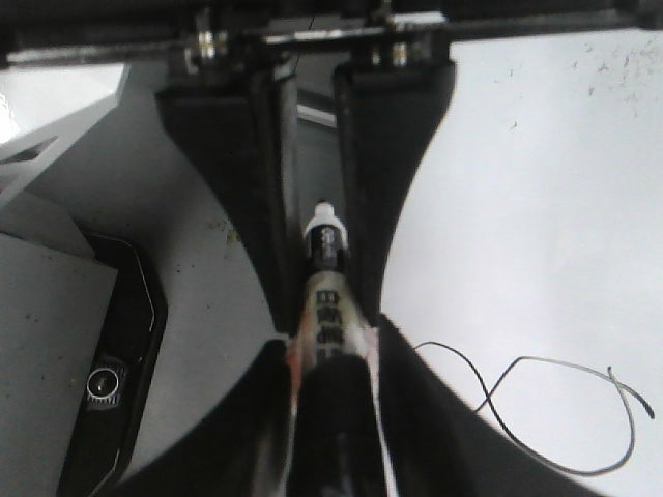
the spot at pixel <647, 290> distance from the spot at pixel <626, 68> (millimeters): 171
the spot at pixel <647, 290> or the spot at pixel <397, 374> nearer camera: spot at pixel <397, 374>
measured depth of the spot at pixel <372, 322> (millimeters): 146
3D dist the spot at pixel <372, 322> to the spot at pixel <397, 374> (millimeters): 53
range to the spot at pixel <522, 191> (millimeters): 413
deeper of the spot at pixel <324, 411> and the spot at pixel <410, 301>: spot at pixel <410, 301>
straight-line distance the spot at pixel <522, 191> to the spot at pixel <324, 411> (millimeters): 361
the spot at pixel <626, 68> camera distance (millimeters): 385
